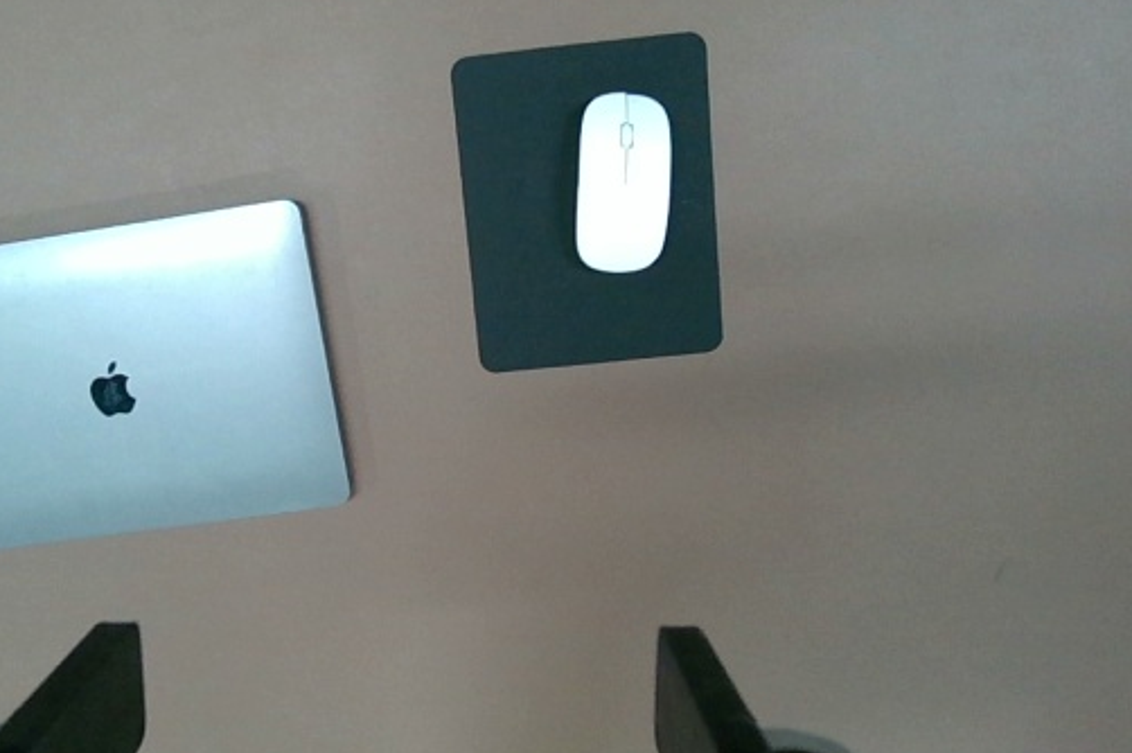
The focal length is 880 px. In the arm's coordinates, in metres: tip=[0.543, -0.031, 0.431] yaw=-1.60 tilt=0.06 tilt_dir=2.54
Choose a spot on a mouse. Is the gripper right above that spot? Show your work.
Mouse: pixel (623, 149)
Going straight down, the gripper lands at: (459, 344)
Offset right in the picture ≈ 0.106 m
Offset up in the picture ≈ 0.126 m
Picture right, in the arm's axes = (cos(yaw), sin(yaw)) = (cos(-1.60), sin(-1.60)) = (-0.029, -1.000)
Picture up, in the arm's axes = (-sin(yaw), cos(yaw)) = (1.000, -0.029)
Move = offset right × picture right + offset up × picture up = 0.106 × (-0.029, -1.000) + 0.126 × (1.000, -0.029) = (0.123, -0.110) m
Goal = tip + move = (0.543, -0.031) + (0.123, -0.110) = (0.666, -0.141) m
Distance to move = √(0.123² + (-0.110)²) = 0.165 m
Lined up (within 0.02 m)? 0.165 ≥ 0.02, so no
